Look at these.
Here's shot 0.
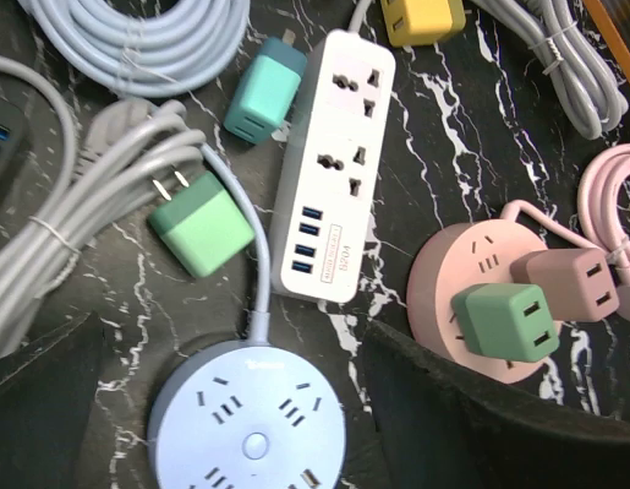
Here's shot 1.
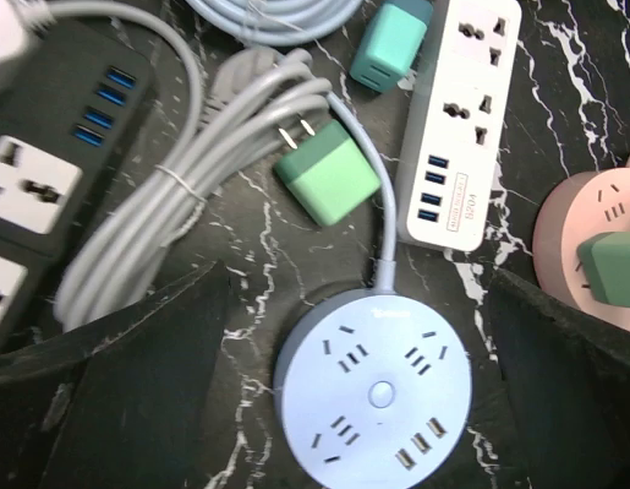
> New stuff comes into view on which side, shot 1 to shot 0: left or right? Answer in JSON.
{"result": "right"}
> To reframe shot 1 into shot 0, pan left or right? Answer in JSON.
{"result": "right"}
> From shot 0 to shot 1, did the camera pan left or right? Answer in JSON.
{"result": "left"}
